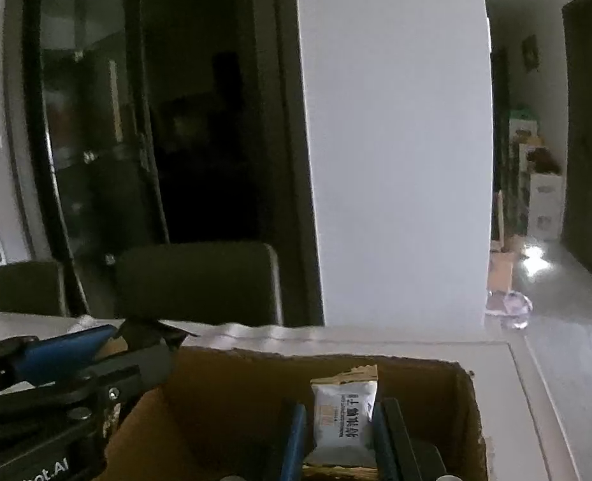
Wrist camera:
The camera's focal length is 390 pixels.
What's the as-the-crow-flies distance from the pillar @ column 391, row 120 to the small white snack packet @ column 341, row 423? A rough figure will do. Answer: Roughly 4ft.
How far back is the pillar @ column 391, row 120 relative to the small white snack packet @ column 341, row 423, as seen by the camera? A rough figure will do. Answer: Roughly 3ft.
By how much does the camera's distance to the spot at pixel column 577, row 302 exceed its distance to the spot at pixel column 520, row 342? A rough figure will do. Answer: Roughly 5ft.
